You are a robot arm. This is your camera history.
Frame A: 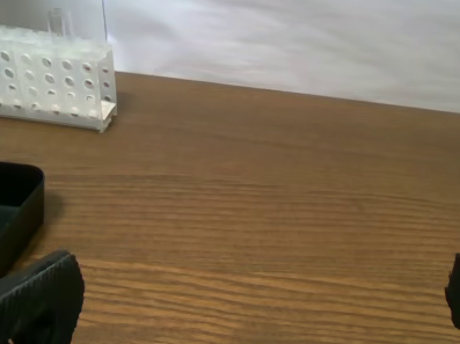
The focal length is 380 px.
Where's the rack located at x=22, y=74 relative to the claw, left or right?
Left
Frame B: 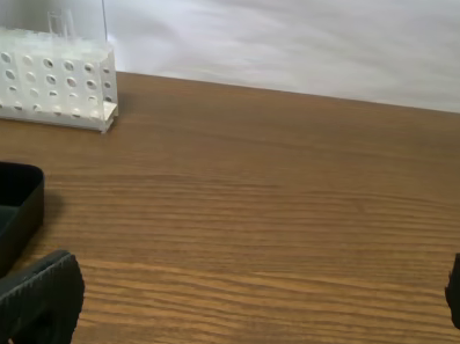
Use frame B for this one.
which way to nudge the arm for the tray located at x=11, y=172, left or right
Left
